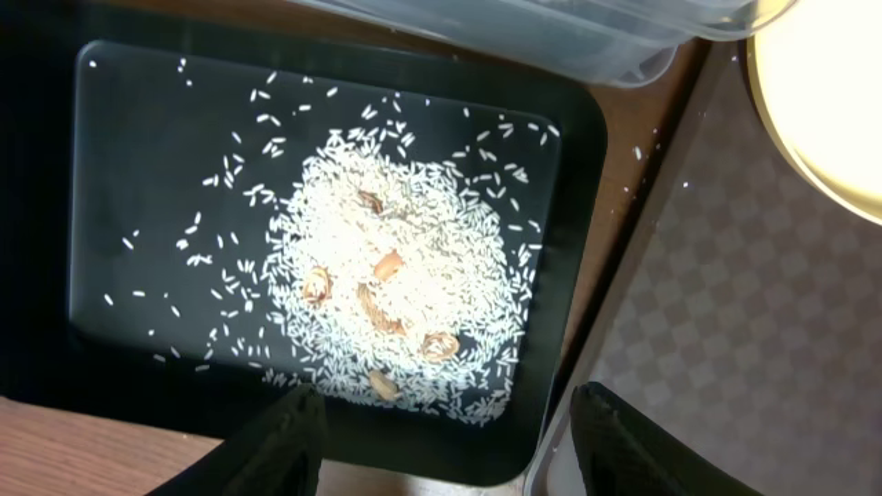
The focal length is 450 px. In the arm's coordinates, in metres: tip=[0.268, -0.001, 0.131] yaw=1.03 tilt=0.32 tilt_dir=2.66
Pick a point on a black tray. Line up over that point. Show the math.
Black tray: at (75, 372)
Where the gripper would land: (448, 279)
Offset right in the picture ≈ -0.202 m
Offset up in the picture ≈ -0.054 m
Picture right, in the arm's axes = (cos(yaw), sin(yaw)) = (cos(1.03), sin(1.03)) = (0.515, 0.857)
Picture up, in the arm's axes = (-sin(yaw), cos(yaw)) = (-0.857, 0.515)
Move = offset right * picture right + offset up * picture up = -0.202 * (0.515, 0.857) + (-0.054) * (-0.857, 0.515) = (-0.058, -0.201) m
Goal = tip + move = (0.268, -0.001) + (-0.058, -0.201) = (0.210, -0.202) m
Length of the move = sqrt((-0.058)^2 + (-0.201)^2) = 0.209 m
Already lined up (within 0.02 m)? 0.209 >= 0.02, so no
